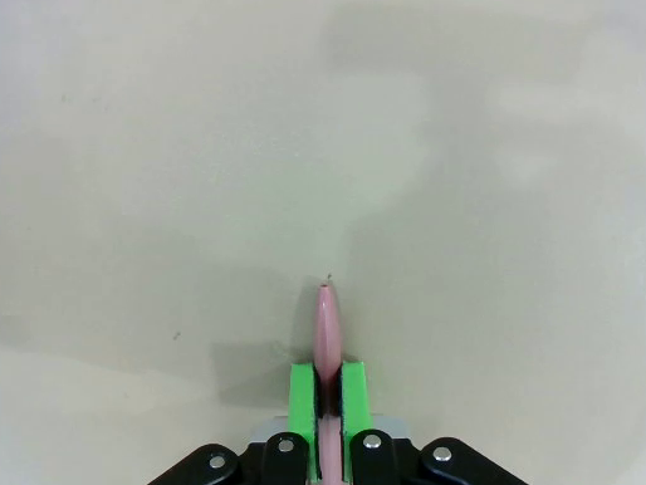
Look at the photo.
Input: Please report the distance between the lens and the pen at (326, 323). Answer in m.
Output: Roughly 0.148 metres from the viewpoint.
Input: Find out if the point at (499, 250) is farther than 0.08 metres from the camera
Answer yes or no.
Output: yes
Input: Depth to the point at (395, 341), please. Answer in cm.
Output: Around 15.7 centimetres.
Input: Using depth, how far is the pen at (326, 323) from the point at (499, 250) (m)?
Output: roughly 0.063 metres
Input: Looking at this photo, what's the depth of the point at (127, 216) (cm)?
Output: Looks like 14.6 centimetres.
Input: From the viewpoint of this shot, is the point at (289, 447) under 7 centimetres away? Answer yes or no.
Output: no
